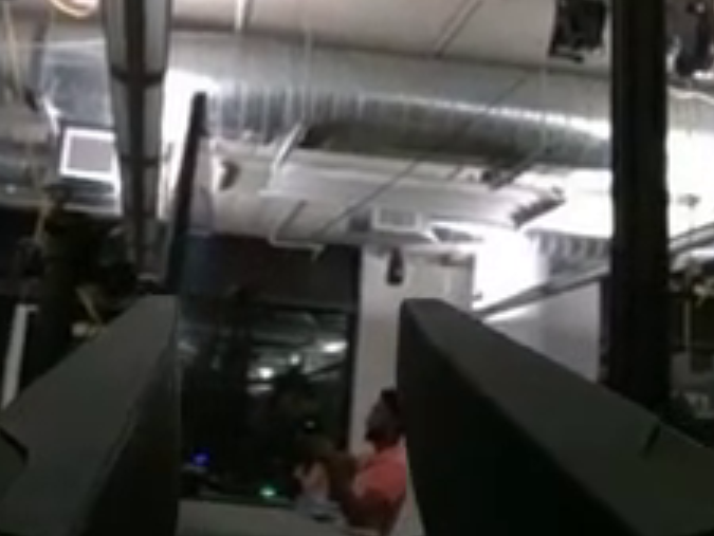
8m — is the point at (242, 52) closer than that to the camera? True or false? Answer: true
Report the depth value at the point at (369, 233). Answer in meters. Reply in plain English. Answer: Estimated at 5.56m.
How far away from the viewer does the point at (153, 429) sit (meters)? Reply in plain English. Answer: Depth: 0.08m.
Less than 13m from the camera: is that where the point at (274, 280) is? True or false? Answer: true
How far is the point at (255, 252) from where the picture was taken (meters)? Reply in plain English. Answer: 5.50m from the camera.
